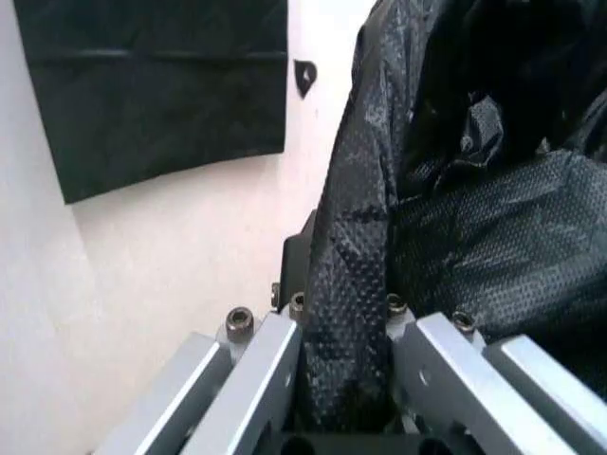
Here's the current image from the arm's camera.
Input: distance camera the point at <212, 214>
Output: 51.3 centimetres
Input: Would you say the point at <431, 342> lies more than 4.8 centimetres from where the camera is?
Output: Yes
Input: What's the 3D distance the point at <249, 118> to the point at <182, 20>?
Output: 13.6 centimetres
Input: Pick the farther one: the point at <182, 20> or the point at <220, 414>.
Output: The point at <182, 20>
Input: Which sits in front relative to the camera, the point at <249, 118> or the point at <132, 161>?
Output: The point at <132, 161>
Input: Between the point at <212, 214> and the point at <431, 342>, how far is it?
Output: 47.3 centimetres
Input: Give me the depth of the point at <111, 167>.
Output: 37.6 centimetres
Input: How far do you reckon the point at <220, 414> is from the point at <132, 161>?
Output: 39.4 centimetres
